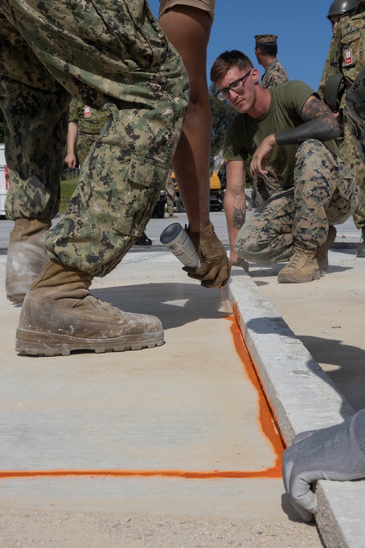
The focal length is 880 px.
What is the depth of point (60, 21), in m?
2.037
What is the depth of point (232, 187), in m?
3.614
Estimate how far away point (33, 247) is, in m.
2.410
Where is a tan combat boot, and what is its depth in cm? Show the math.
Position in the image: (77, 318)
Edge pixels: (23, 306), (163, 337)
Span in the image = √((163 − 23)² + (337 − 306)²) = 143 px
Real span ≈ 35.6 cm
Distance = focal length × real span ÷ span in the image = 880 × 35.6 ÷ 143 = 219.1 cm
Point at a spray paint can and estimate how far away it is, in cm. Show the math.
Position in the image: (180, 245)
Edge pixels: (166, 227), (197, 266)
Span in the image = √((197 − 166)² + (266 − 227)²) = 50 px
Real span ≈ 13.5 cm
Distance = focal length × real span ÷ span in the image = 880 × 13.5 ÷ 50 = 237.6 cm
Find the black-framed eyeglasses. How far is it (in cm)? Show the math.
Position in the image: (232, 87)
Edge pixels: (217, 98), (252, 69)
Span in the image = √((252 − 217)² + (98 − 69)²) = 45 px
Real span ≈ 17.6 cm
Distance = focal length × real span ÷ span in the image = 880 × 17.6 ÷ 45 = 344.2 cm
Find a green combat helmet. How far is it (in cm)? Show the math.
Position in the image: (334, 91)
Edge pixels: (331, 108), (337, 72)
Span in the image = √((337 − 331)² + (108 − 72)²) = 36 px
Real span ≈ 18.1 cm
Distance = focal length × real span ÷ span in the image = 880 × 18.1 ÷ 36 = 442.4 cm
